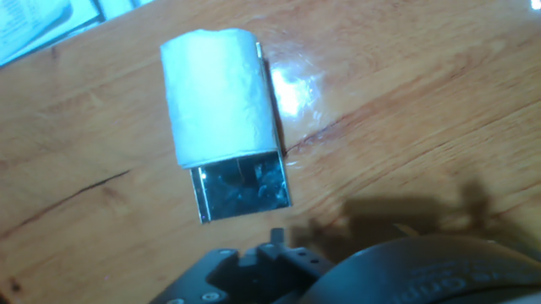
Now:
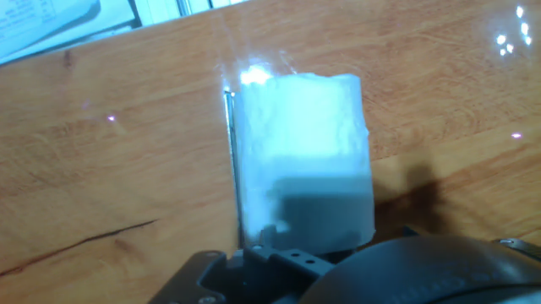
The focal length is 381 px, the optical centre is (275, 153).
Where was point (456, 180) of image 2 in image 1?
[362, 112]
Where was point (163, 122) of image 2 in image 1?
[129, 93]
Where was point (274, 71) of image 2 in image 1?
hidden
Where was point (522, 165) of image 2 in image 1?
[419, 93]
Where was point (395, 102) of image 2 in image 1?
[307, 55]
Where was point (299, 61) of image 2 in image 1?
hidden
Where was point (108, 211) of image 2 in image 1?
[96, 166]
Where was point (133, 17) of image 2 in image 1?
[97, 14]
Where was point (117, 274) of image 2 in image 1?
[107, 213]
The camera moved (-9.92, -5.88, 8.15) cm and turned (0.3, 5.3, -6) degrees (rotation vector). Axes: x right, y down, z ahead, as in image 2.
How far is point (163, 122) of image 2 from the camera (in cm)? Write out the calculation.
Same point in image 1: (129, 93)
Lens distortion: small
With the camera's turn undone = (129, 93) rotated by (-0.3, -5.3, 6) degrees = (95, 75)
Disparity in x = 95 - 163 = -68 px
Pixels from centre = 95 - 275 = -180 px
Depth = (focal length * move right - pixels from centre * move ahead) / disparity = (381 * (-9.92) - (-180) * 8.15) / (-68) = (-3779.52 - (-1467)) / (-68) = -2312.52 / (-68) = 34.0 cm
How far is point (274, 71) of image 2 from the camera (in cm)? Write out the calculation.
Same point in image 1: hidden, so can't triangulate
Depth by eye ≈ 33.8 cm
